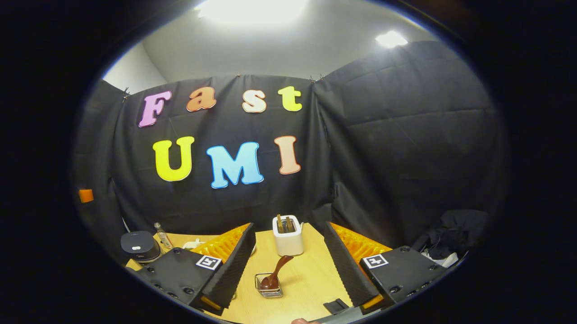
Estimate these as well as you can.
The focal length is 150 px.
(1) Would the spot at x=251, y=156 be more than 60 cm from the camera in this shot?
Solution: yes
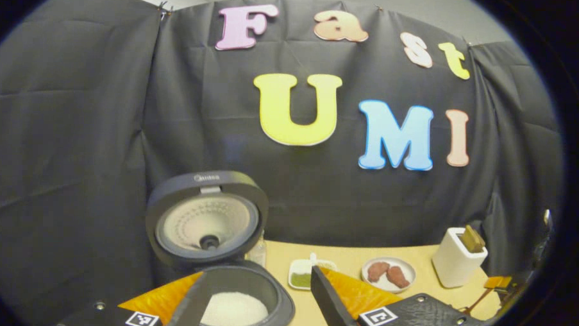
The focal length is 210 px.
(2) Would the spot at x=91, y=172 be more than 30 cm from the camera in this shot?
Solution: yes
